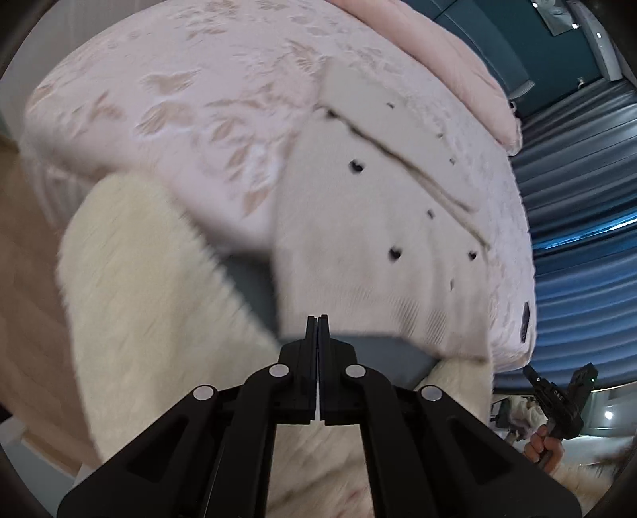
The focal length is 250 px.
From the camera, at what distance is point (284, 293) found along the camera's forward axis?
0.862 ft

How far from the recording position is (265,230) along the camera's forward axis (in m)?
0.263

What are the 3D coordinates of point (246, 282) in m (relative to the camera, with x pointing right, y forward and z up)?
(-0.077, 0.258, -0.026)

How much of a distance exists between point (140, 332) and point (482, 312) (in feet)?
2.050

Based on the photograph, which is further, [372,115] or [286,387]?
[372,115]

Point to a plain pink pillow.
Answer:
(450, 56)

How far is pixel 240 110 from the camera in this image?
10.57 inches

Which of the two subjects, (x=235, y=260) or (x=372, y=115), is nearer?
(x=235, y=260)

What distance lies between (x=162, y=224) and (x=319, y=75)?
40.2 cm

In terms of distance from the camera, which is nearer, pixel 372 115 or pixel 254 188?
pixel 254 188

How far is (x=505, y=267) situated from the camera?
664mm

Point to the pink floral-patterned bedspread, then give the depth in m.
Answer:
(191, 99), 0.233 m

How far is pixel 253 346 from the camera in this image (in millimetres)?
219

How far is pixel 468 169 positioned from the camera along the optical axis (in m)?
0.658

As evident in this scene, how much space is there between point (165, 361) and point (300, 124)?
336 millimetres

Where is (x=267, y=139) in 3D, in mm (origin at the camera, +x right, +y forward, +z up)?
(-64, 281, 152)

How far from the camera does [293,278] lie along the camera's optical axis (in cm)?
26.9

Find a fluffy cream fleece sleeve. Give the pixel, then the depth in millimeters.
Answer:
(159, 299), 181 millimeters

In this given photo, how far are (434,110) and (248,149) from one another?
723 millimetres

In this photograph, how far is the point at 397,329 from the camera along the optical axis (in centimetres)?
33.4
